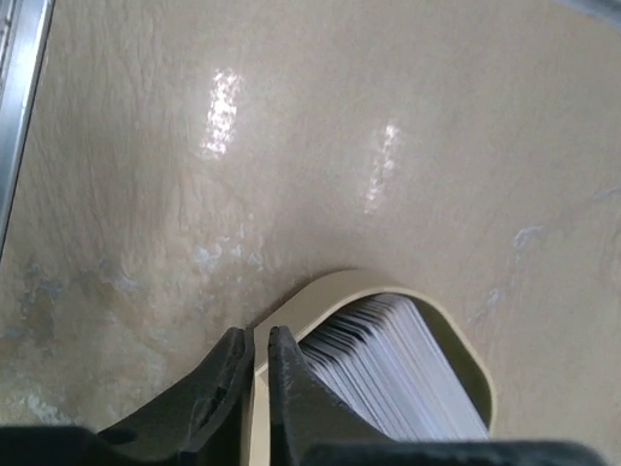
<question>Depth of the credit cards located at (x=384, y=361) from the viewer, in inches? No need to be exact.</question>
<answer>7 inches</answer>
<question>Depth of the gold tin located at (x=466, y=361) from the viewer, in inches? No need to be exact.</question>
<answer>9 inches</answer>
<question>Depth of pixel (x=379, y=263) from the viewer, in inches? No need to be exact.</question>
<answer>10 inches</answer>
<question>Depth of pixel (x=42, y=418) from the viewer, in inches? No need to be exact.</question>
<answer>8 inches</answer>
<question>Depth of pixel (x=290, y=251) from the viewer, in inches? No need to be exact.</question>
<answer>9 inches</answer>
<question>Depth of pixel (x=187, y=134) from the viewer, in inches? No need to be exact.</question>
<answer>8 inches</answer>
